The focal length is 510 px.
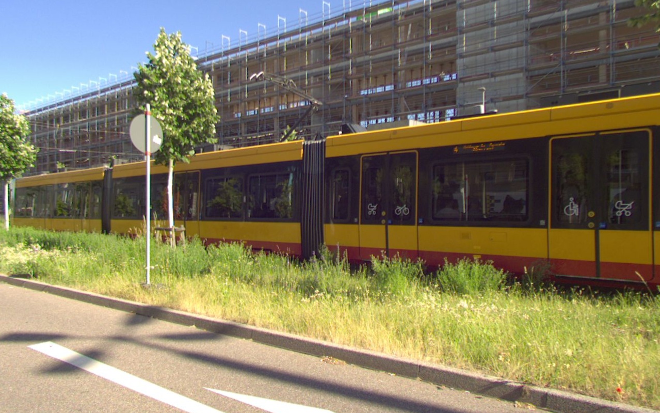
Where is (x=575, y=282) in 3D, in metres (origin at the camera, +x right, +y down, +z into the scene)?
(4.16, 1.25, 9.13)

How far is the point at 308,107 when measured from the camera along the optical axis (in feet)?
174

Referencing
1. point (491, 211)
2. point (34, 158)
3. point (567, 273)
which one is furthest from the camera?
point (34, 158)

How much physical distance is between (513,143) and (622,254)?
101 inches

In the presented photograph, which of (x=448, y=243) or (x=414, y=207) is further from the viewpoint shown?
(x=414, y=207)

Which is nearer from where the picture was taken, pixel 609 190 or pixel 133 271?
pixel 609 190

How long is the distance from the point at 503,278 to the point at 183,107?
294 inches

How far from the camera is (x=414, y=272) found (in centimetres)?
1002

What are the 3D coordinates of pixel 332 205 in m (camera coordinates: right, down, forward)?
(0.04, -0.02, 12.36)

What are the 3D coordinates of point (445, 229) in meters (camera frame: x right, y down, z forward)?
(2.30, 0.46, 10.60)

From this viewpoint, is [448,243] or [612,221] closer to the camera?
[612,221]

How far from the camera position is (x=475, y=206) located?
10.4 meters

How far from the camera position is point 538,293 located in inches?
367

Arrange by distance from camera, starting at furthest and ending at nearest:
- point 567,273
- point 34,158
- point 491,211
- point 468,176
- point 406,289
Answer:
point 34,158 > point 468,176 > point 491,211 > point 567,273 > point 406,289

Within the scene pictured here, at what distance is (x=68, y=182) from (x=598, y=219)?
21.3 meters

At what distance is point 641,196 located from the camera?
8718mm

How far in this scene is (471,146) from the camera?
10348 mm

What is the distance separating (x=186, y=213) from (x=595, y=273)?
459 inches

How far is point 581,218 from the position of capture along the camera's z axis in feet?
30.8

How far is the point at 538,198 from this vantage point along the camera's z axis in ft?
33.3

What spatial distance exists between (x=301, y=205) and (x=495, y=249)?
5.23 meters

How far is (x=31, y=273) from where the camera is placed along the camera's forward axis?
9.40m

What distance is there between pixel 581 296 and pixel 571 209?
1.50 meters
